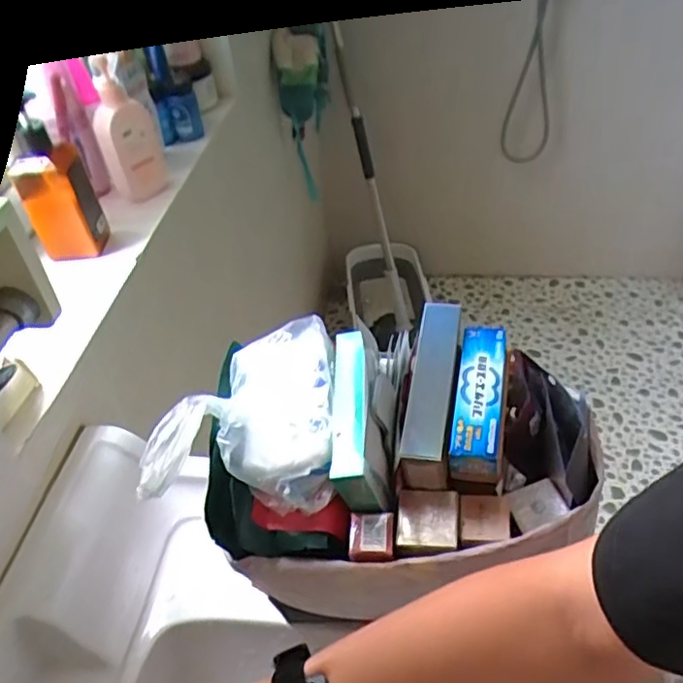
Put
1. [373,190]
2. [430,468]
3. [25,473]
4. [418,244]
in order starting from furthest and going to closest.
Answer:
1. [418,244]
2. [373,190]
3. [25,473]
4. [430,468]

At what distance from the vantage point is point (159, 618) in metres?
0.60

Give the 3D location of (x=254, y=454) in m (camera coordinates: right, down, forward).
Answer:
(-0.060, 0.078, 0.431)

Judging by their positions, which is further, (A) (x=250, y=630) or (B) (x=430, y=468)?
(A) (x=250, y=630)

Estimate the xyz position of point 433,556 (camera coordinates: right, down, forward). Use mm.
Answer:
(60, 141, 412)

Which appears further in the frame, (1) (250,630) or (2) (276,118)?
(2) (276,118)

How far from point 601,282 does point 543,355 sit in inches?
18.16

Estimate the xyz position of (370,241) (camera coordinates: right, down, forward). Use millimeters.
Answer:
(88, -308, 1918)

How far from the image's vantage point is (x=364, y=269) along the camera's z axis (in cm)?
199.5

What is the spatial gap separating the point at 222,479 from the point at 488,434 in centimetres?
18.0

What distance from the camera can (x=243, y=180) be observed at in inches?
63.63

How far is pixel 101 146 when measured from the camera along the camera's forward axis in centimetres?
85.4

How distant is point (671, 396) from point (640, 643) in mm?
1717

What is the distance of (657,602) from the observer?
0.26m

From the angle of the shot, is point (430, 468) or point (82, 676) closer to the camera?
point (430, 468)

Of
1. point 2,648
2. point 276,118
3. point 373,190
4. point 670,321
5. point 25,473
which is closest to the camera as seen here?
point 2,648

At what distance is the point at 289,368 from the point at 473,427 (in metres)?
0.14

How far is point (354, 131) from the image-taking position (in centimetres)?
165.5

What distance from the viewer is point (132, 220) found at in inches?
34.19

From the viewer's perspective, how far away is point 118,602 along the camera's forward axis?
23.30 inches

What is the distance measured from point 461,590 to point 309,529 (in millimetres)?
123

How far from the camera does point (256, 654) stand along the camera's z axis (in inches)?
22.95

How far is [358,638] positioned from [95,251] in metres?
0.61
